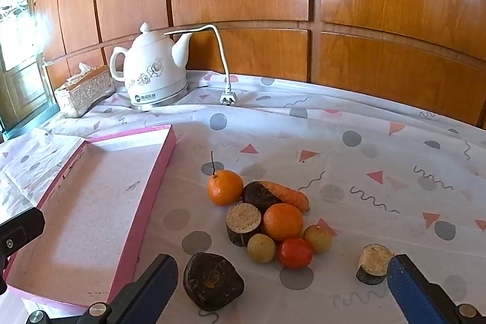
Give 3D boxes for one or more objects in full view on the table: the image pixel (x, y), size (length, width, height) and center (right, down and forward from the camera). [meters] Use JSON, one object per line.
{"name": "cut eggplant piece", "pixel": [212, 282], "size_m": [0.044, 0.043, 0.027], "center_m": [-0.028, 0.100, 0.193]}
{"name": "red tomato", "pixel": [294, 253], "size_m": [0.030, 0.023, 0.019], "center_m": [0.045, 0.084, 0.213]}
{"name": "small green-yellow fruit", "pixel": [261, 248], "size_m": [0.025, 0.018, 0.021], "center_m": [0.016, 0.081, 0.219]}
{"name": "small green-yellow fruit", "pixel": [320, 239], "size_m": [0.025, 0.020, 0.018], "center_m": [0.069, 0.075, 0.224]}
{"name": "orange fruit", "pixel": [281, 222], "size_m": [0.036, 0.029, 0.028], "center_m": [0.037, 0.063, 0.236]}
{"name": "cut eggplant piece", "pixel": [243, 221], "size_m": [0.033, 0.032, 0.024], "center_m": [0.000, 0.063, 0.243]}

